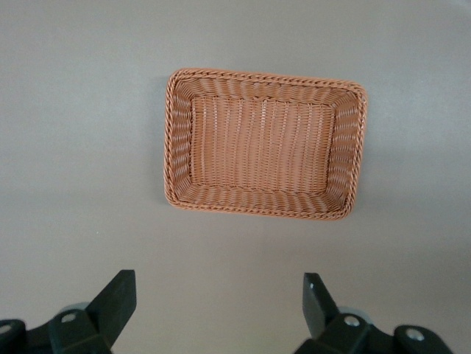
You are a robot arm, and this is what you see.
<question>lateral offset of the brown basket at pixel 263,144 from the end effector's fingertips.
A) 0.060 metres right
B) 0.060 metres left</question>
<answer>A</answer>
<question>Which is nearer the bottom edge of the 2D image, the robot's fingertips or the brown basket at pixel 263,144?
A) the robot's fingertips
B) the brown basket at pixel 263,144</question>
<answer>A</answer>
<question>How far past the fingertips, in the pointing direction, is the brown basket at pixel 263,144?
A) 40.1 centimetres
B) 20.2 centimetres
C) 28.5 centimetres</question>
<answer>A</answer>
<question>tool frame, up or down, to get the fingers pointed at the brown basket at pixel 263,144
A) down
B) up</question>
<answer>B</answer>
